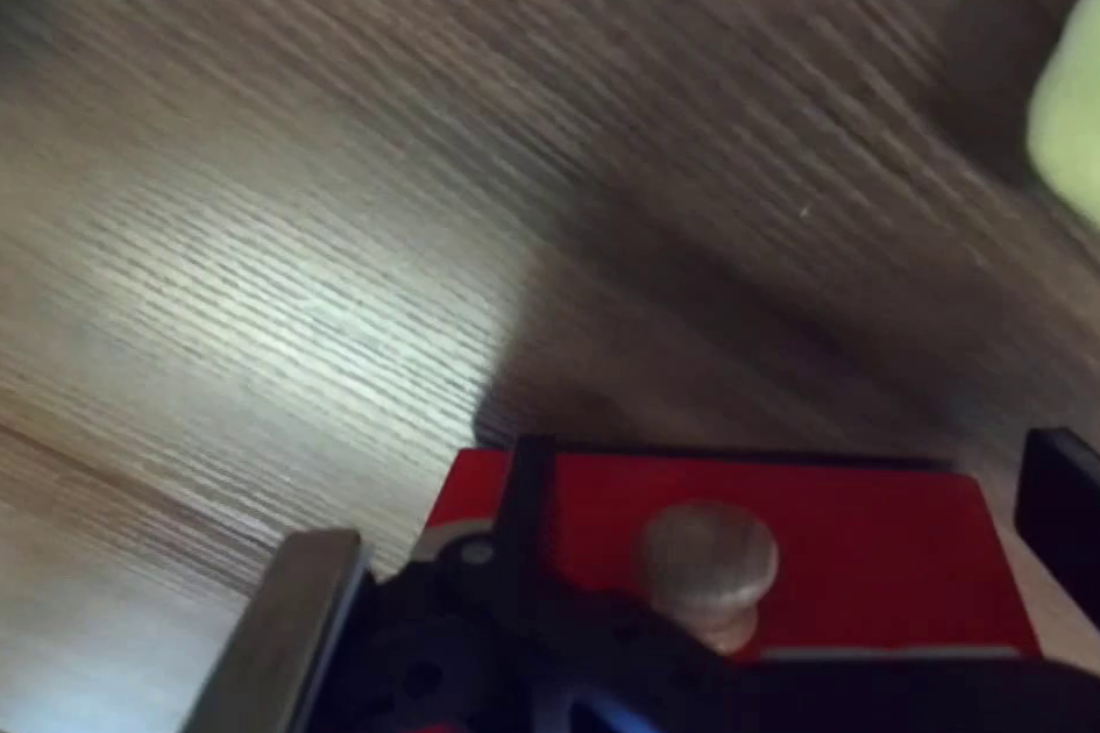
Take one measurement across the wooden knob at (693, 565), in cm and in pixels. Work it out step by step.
True size ~ 2.3 cm
Edge pixels: (639, 544), (766, 594)
Size in pixels = sqrt((766 - 639)**2 + (594 - 544)**2) = 136 px
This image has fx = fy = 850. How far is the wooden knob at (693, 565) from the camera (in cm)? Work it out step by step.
Distance = focal length * true size / size in pixels = 850 * 2.3 / 136 = 14.4 cm
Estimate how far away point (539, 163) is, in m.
0.160
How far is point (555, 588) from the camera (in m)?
0.109
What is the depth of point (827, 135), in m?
0.151
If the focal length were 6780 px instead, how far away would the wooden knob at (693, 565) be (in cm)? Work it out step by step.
Distance = focal length * true size / size in pixels = 6780 * 2.3 / 136 = 114.7 cm
